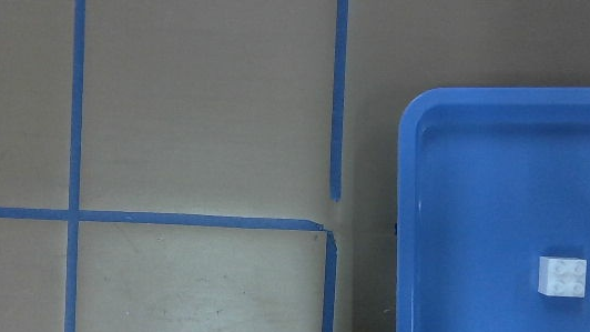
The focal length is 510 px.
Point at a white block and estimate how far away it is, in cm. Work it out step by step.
Pixel: (562, 274)
Edges: (561, 295), (563, 257)
Size in the image = sqrt((563 - 561)^2 + (295 - 257)^2) = 38 px
Real size ≈ 3.2 cm
Distance from the camera = focal length * real size / size in the image = 510 * 3.2 / 38 = 42.9 cm
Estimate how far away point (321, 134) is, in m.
0.468
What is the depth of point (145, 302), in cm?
48.1
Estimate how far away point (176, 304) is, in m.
0.479
